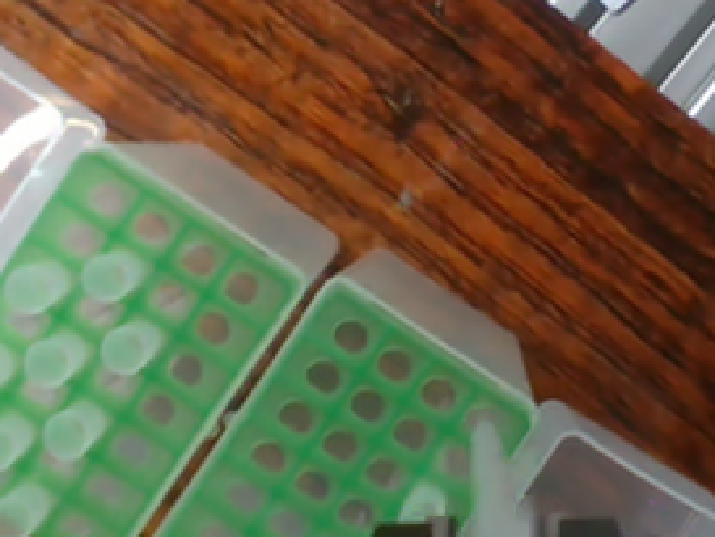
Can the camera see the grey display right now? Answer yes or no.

No.

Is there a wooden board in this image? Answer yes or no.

Yes.

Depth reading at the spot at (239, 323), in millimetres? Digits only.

406

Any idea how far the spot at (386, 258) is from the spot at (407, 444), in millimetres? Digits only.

129

